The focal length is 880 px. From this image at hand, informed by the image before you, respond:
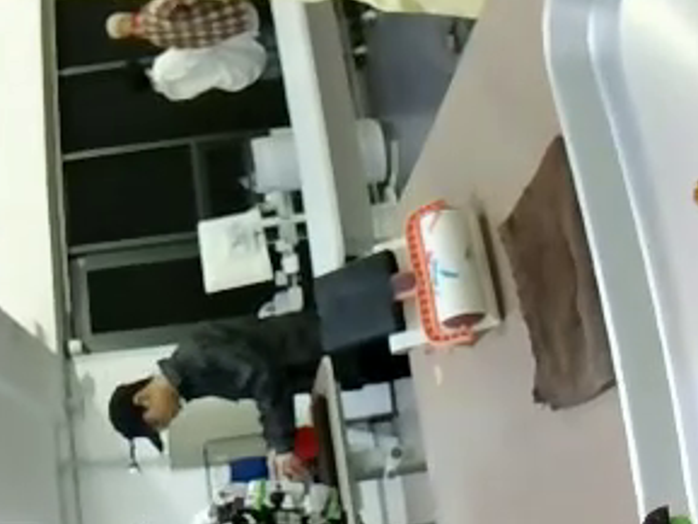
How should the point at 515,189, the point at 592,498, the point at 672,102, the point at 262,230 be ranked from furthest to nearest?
the point at 262,230 > the point at 515,189 > the point at 592,498 > the point at 672,102

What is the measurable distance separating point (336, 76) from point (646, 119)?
5.831 ft

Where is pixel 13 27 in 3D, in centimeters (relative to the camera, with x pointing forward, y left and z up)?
(694.3, 280.6, 202.5)

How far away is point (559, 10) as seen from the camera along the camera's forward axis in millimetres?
522

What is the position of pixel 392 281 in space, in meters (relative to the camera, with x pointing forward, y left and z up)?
(0.827, -0.041, -0.018)

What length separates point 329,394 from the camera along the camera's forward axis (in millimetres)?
2437

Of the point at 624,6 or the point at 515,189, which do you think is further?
the point at 515,189

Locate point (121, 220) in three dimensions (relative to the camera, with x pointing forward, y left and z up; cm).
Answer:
(681.7, 178.9, 33.3)

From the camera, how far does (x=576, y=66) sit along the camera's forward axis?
53.4 centimetres

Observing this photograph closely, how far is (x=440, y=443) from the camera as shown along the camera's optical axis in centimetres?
113.0

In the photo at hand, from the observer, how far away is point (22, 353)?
5.437m

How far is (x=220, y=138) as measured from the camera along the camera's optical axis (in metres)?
7.046

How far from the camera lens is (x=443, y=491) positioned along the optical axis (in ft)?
3.760

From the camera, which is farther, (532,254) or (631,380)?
(532,254)

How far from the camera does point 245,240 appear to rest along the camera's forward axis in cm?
528.6

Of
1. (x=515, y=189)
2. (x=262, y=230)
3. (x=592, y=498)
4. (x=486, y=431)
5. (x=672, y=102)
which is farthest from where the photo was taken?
(x=262, y=230)

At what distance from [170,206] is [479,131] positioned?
20.640ft

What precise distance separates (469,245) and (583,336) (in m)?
0.229

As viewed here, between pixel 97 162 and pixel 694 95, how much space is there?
690.3 centimetres

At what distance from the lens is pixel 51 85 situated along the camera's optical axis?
696.4 centimetres

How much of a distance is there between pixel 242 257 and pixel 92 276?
1.963 meters

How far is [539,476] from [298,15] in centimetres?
174.1

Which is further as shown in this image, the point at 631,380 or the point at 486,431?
the point at 486,431
